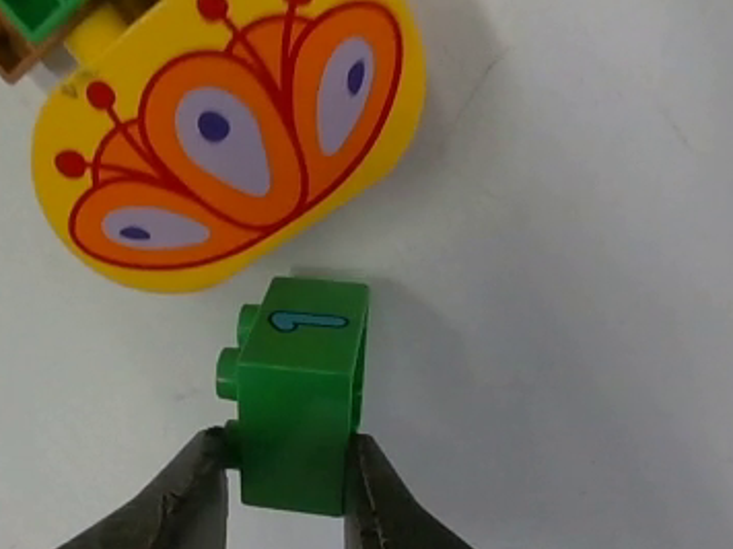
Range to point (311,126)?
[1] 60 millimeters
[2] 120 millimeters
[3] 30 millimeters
[2]
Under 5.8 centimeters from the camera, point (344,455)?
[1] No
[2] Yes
[1]
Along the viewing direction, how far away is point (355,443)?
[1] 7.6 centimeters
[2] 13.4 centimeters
[2]
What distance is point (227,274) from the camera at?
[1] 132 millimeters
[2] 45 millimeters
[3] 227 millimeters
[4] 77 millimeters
[1]
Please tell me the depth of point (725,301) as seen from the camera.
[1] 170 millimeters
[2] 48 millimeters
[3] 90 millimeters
[1]
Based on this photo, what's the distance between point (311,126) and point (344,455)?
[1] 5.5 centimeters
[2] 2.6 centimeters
[1]
